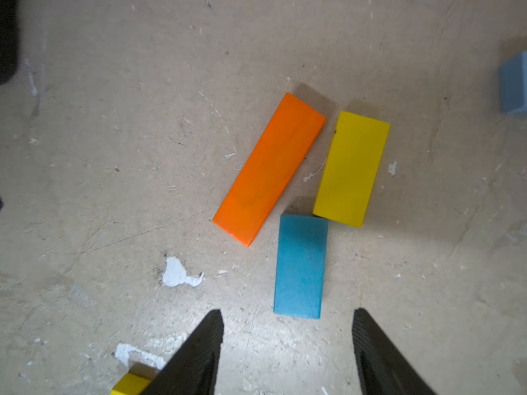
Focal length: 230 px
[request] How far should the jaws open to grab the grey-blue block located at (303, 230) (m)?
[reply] 0.029
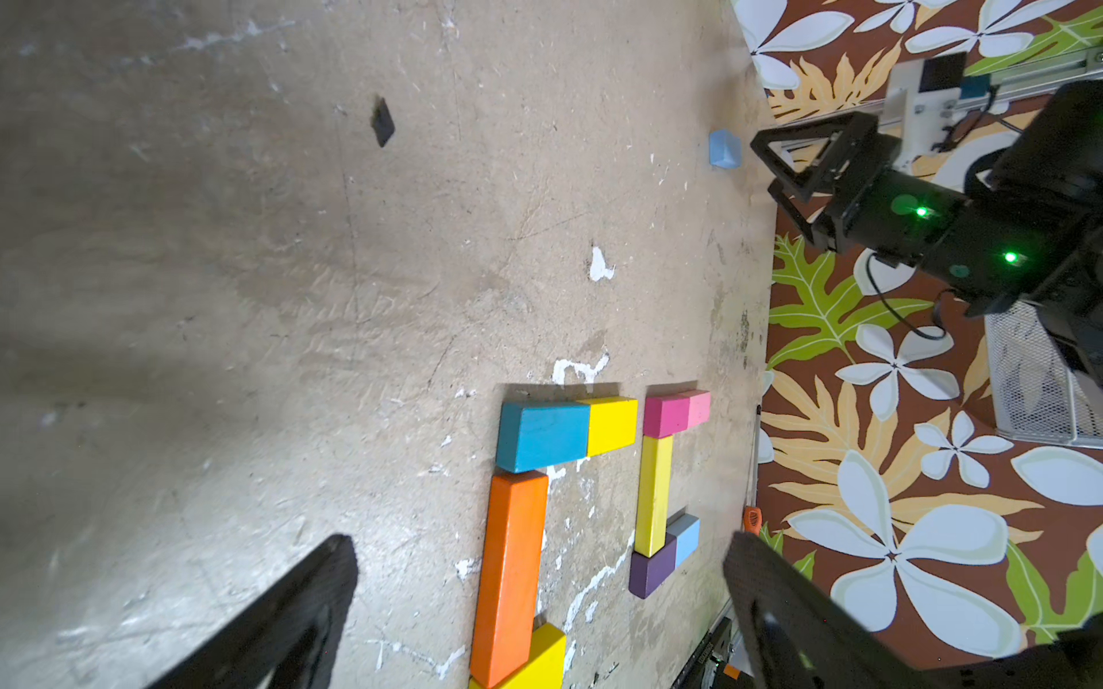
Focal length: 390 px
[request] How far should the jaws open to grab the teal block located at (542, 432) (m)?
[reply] 0.031
